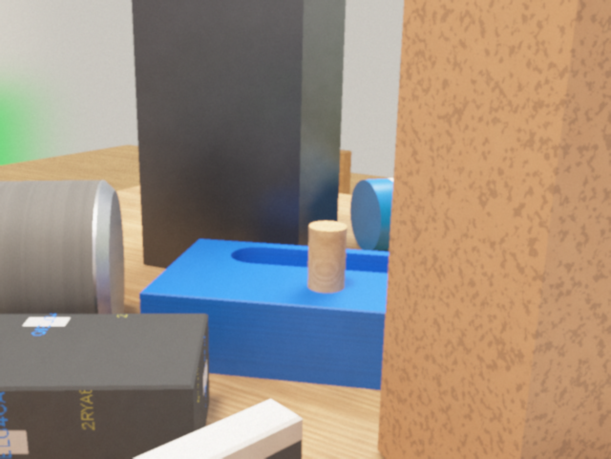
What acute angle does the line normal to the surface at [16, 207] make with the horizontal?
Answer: 58 degrees.
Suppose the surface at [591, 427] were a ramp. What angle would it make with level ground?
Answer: 90 degrees.
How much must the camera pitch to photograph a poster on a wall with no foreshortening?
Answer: 16 degrees.
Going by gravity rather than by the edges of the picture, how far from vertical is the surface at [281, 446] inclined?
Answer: 0 degrees.
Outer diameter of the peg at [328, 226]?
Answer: 0.014 meters.
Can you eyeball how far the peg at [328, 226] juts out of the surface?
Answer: 0.024 meters.
